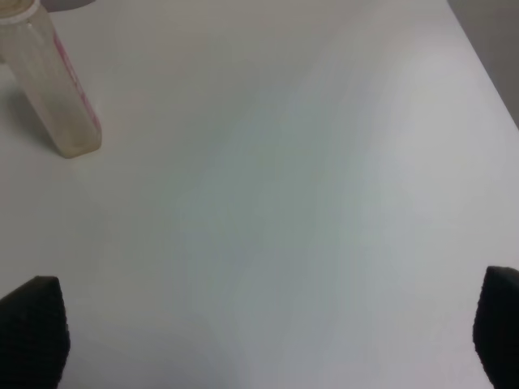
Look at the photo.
### What's the left-right separation from the fingertips to the bottle at (31, 48), in centimetres? Tell me briefly.
From here, 16.3 centimetres left.

### Work out whether, in its camera frame, the gripper shifts up or down to point straight at the bottle at (31, 48). Tell me briefly.
Shift up, then it points at the bottle at (31, 48).

### how much further does the gripper need to advance to be level with the bottle at (31, 48)
Answer in centimetres. Tell me briefly.
Estimated 26.3 centimetres.

